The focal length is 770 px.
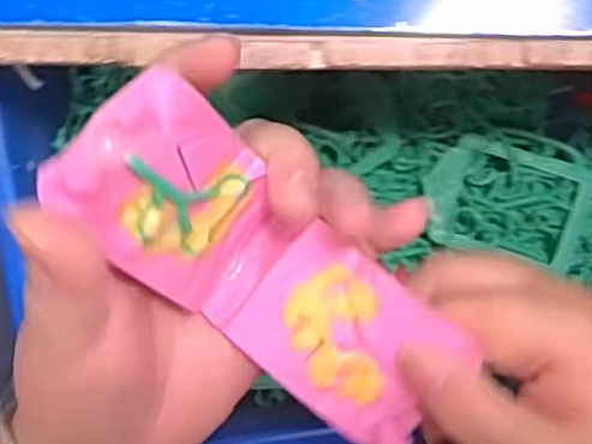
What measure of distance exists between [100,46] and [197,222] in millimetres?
76

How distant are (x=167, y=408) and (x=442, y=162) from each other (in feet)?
0.564

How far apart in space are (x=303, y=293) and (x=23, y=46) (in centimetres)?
12.1

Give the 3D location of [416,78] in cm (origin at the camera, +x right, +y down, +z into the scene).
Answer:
(5.4, -6.5, 34.7)

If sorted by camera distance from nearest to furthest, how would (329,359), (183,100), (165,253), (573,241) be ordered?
1. (183,100)
2. (165,253)
3. (329,359)
4. (573,241)

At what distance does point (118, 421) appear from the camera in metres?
0.217

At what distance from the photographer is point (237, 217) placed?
0.220 m

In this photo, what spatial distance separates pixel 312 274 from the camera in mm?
229

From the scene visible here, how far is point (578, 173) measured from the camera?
33.6 centimetres

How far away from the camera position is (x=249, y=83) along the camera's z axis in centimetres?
33.3

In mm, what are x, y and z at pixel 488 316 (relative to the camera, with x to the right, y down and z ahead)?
(56, 28, 226)

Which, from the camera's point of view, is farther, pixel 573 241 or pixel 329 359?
pixel 573 241

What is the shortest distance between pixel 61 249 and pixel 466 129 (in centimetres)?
21.9

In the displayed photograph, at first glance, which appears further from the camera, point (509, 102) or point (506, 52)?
point (509, 102)

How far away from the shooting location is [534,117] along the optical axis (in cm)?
34.8

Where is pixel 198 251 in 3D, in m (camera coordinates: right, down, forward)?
(-0.027, 0.008, 0.213)

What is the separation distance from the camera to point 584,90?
340 mm

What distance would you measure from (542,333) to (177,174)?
0.114 metres

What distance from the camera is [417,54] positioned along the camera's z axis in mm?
235

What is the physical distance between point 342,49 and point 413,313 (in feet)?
0.274

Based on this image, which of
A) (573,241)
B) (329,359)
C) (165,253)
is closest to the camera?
(165,253)

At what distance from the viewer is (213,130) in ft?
0.641

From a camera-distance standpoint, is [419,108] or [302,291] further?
[419,108]
